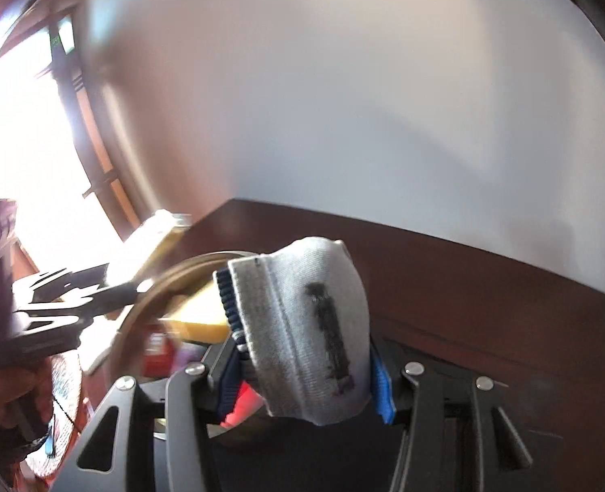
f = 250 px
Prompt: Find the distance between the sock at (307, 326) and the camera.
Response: 83 mm.

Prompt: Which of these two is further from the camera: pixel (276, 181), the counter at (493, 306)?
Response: Pixel (276, 181).

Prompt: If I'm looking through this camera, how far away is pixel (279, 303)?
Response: 88 mm.

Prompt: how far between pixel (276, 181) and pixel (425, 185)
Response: 332 mm.

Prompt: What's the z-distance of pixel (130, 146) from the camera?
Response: 1043 mm.

